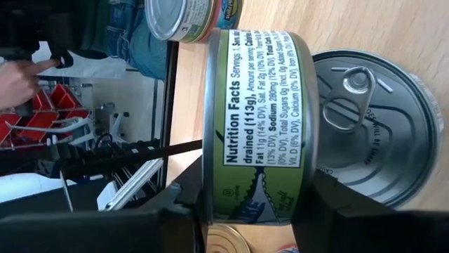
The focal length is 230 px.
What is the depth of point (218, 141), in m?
0.07
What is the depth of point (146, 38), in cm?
55.4
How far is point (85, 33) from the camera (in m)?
0.66
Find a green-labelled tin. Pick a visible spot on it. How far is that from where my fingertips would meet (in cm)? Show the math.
Where the fingertips would meet: at (244, 165), depth ≈ 10.9 cm
Green-labelled tin: at (259, 127), depth ≈ 7.1 cm
Ahead = object depth − fingertip depth = 7.1 − 10.9 = -3.8 cm
Right of the fingertips ≈ 0.1 cm
Down from the fingertips ≈ -1.8 cm
Straight-line distance = √(ahead² + right² + down²) = √((-3.8)² + 0.1² + (-1.8)²) = 4.2 cm
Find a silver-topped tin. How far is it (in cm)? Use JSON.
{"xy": [382, 119], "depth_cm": 13.3}
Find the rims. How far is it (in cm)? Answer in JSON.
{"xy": [208, 179], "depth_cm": 7.7}
